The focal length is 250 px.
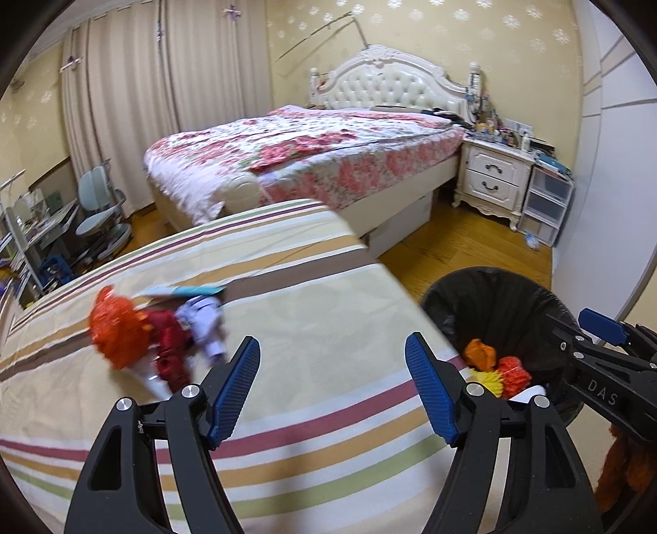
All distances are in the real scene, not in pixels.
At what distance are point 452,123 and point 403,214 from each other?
0.89 metres

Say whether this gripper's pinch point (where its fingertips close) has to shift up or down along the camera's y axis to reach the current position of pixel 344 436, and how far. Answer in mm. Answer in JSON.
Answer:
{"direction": "down", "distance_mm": 60}

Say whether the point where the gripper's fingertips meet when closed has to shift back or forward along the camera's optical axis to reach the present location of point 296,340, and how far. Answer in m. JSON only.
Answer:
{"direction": "forward", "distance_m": 0.054}

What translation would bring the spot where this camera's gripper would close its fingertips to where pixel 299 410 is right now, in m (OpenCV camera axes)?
(-0.020, 0.049, 0.011)

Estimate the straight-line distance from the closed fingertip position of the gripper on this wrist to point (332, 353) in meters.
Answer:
0.05

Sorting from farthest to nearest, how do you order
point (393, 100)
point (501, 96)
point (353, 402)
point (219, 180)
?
point (393, 100)
point (501, 96)
point (219, 180)
point (353, 402)

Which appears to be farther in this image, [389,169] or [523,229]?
[523,229]

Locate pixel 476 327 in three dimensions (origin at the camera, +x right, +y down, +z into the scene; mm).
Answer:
(224, 79, 339)

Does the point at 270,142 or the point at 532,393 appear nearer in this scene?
the point at 532,393

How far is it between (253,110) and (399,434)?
10.991 feet

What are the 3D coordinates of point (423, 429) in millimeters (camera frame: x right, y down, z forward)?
(56, 94, 127)

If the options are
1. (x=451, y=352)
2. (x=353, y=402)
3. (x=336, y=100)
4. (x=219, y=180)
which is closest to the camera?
(x=353, y=402)

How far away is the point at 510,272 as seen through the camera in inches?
12.83

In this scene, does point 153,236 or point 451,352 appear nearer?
point 451,352

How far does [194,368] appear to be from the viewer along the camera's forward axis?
0.539 feet

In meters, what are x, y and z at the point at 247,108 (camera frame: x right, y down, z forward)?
(-1.026, -2.038, 2.443)

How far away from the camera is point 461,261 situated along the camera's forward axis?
4.094 ft

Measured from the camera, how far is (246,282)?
0.777 feet

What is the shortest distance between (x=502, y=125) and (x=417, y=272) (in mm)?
1493

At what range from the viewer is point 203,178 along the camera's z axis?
582 millimetres

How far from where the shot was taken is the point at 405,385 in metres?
0.15

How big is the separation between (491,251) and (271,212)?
141.7 centimetres

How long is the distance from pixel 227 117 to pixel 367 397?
10.353ft

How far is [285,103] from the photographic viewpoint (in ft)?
9.02

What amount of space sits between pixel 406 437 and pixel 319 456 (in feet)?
0.17

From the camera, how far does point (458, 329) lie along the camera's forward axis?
32.6cm

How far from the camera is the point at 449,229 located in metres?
1.50
